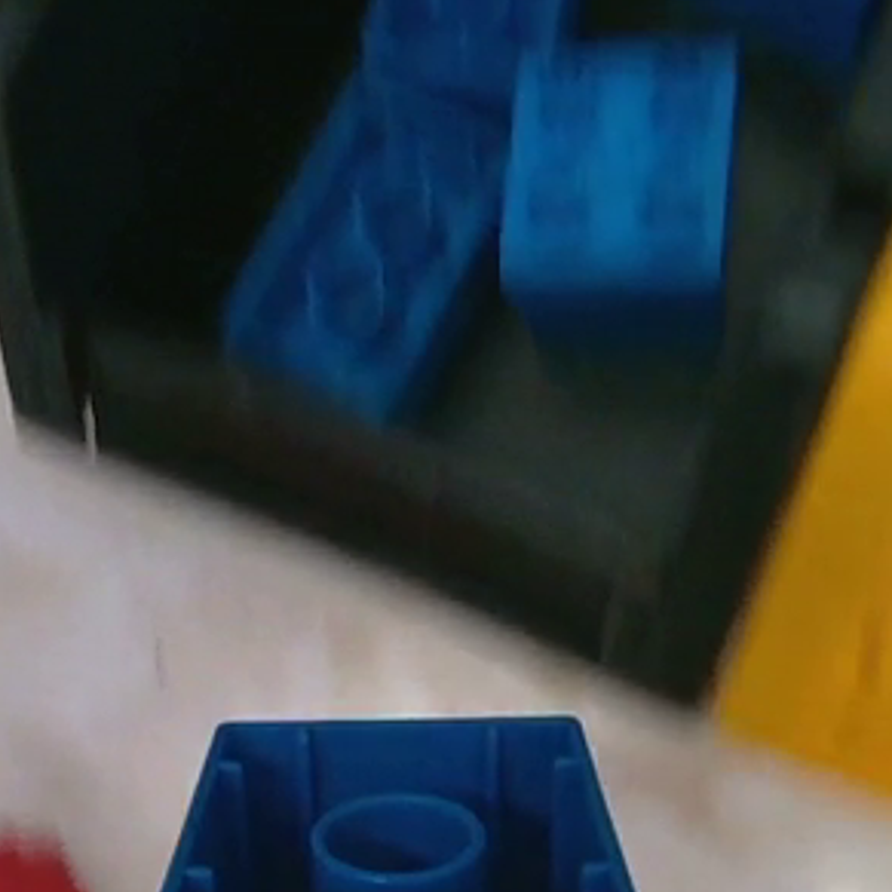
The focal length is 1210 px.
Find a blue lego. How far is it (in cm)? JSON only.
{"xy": [617, 176], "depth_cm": 17.4}
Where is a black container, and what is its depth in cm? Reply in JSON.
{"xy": [154, 62], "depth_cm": 18.3}
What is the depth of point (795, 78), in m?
0.207
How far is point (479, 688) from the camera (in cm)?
20.6
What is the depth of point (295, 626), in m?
0.217
